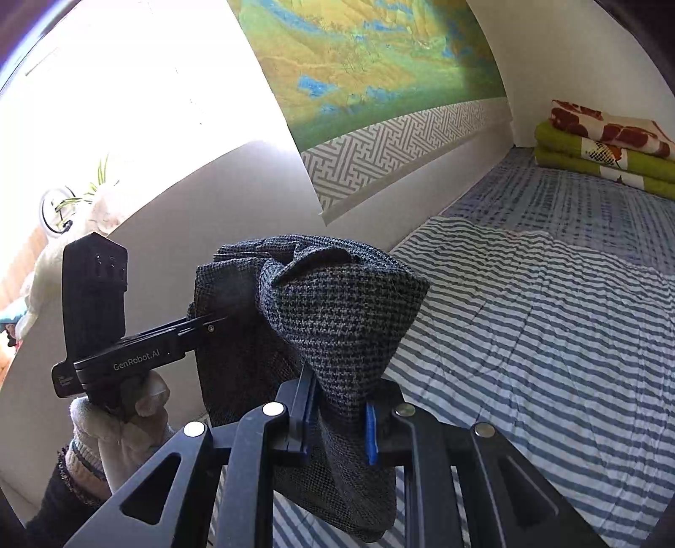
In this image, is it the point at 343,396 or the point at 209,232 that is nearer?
the point at 343,396

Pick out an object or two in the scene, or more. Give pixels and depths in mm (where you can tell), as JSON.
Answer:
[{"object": "striped sheet", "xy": [527, 337], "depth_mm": 342}, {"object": "painting", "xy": [371, 58]}, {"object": "pants", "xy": [337, 312], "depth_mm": 88}]

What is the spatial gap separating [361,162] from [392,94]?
24.6cm

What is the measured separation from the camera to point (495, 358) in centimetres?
34.8

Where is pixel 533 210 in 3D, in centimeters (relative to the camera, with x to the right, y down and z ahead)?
(59.9, -25.8, 63.7)

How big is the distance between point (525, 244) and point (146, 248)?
816 mm

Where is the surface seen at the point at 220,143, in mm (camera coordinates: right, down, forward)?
(-267, -334, 481)

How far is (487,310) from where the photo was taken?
1.408 feet

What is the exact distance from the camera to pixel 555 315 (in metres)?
0.34

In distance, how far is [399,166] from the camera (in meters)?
0.66

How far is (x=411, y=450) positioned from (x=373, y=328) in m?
0.04

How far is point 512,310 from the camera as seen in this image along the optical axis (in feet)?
1.31

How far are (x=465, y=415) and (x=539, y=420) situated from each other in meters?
0.11

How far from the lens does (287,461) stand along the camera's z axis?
0.214ft

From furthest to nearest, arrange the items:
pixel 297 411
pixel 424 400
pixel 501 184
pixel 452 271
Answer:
pixel 501 184 > pixel 452 271 > pixel 424 400 > pixel 297 411

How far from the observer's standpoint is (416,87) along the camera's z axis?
1.985 ft

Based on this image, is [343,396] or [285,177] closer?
[343,396]

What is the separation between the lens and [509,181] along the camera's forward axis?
850mm
